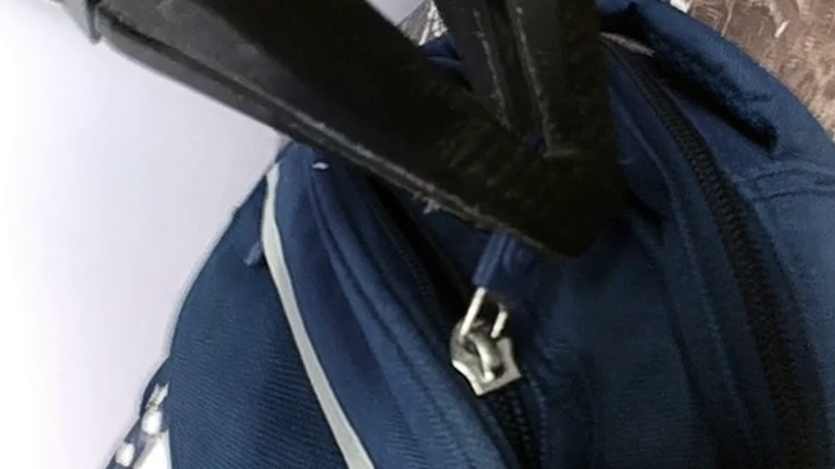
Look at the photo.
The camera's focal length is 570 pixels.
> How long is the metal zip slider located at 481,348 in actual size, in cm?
1.6
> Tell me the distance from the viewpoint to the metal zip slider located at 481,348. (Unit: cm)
9.0
